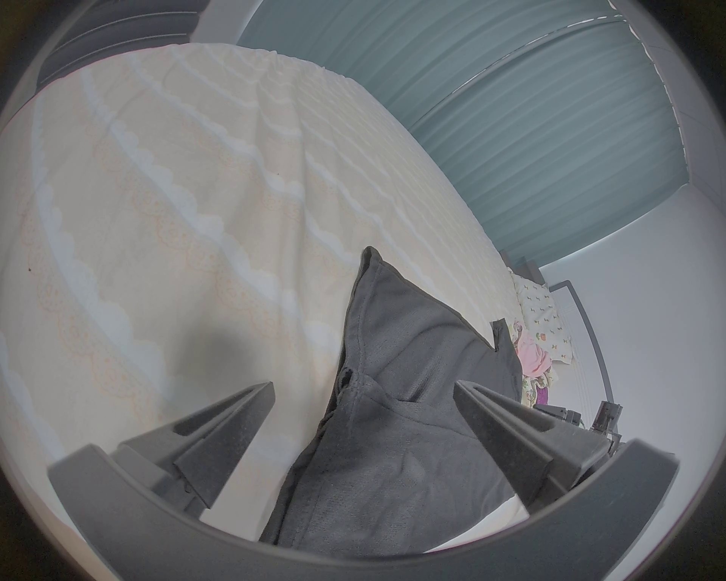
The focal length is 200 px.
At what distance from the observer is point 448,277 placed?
1.097 feet

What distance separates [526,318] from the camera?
3.303 feet

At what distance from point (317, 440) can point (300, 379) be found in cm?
3.8

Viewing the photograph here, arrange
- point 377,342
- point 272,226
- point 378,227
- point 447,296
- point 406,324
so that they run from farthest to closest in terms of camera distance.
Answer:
point 447,296
point 378,227
point 406,324
point 377,342
point 272,226

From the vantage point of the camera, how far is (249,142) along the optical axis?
0.466 ft

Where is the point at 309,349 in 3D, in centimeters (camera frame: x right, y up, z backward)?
(-3.5, -3.8, -12.3)

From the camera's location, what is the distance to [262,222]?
0.428ft

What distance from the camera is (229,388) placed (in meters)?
0.083

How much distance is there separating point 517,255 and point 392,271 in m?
2.004

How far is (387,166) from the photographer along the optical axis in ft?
1.179

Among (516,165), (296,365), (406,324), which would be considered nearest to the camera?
(296,365)

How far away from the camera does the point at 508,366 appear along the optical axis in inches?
16.30

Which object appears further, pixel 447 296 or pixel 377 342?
pixel 447 296

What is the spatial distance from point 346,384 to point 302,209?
0.457 feet

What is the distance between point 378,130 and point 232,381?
2.105ft

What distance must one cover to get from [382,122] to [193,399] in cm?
84.8

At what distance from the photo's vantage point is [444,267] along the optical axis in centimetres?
33.7

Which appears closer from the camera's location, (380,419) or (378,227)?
(380,419)

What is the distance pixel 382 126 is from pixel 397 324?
2.206 feet

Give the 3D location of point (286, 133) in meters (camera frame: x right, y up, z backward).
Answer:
(-0.089, 0.184, -0.183)

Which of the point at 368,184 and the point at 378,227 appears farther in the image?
the point at 368,184

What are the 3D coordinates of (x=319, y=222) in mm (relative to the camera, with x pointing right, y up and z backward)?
(-39, 62, -172)

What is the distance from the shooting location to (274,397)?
93 millimetres
